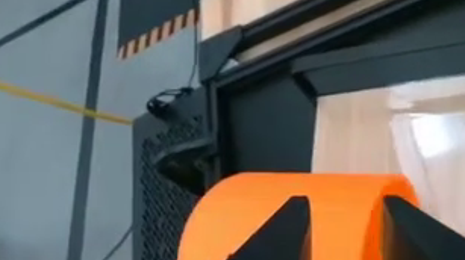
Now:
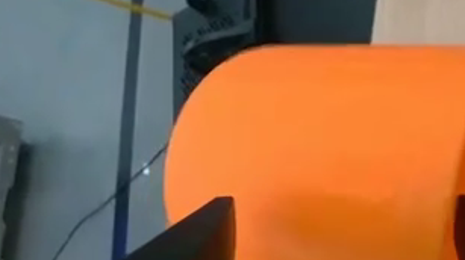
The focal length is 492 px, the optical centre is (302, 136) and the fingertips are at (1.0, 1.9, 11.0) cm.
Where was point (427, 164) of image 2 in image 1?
[344, 254]
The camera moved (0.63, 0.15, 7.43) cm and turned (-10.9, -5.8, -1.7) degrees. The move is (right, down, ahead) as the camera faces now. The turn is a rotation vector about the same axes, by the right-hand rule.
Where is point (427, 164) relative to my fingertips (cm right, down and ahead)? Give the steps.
Same point in image 1: (344, 254)
Lens distortion: small
Without the rotation = (344, 254) rotated by (10.9, 5.8, 1.7) degrees = (391, 161)
Shift in x = 391 - 427 = -36 px
Pixels from centre = 391 - 302 = 89 px
Depth = (focal length * move right - pixels from centre * move ahead) / shift = (492 * 0.63 - 89 * 7.43) / (-36) = (309.96 - 661.27) / (-36) = -351.31 / (-36) = 9.8 cm
Right of the camera = (x - centre x) * depth / focal length = (427 - 302) * 9.8 / 492 = 2.5 cm
Down from the camera = (y - centre y) * depth / focal length = (164 - 136) * 9.8 / 492 = 0.6 cm
Offset = (right, down, depth) - fingertips = (2.5, 0.6, 9.8) - (1.0, 1.9, 11.0) = (1.5, -1.3, -1.2) cm
If I closed now, would that point be between the fingertips? maybe
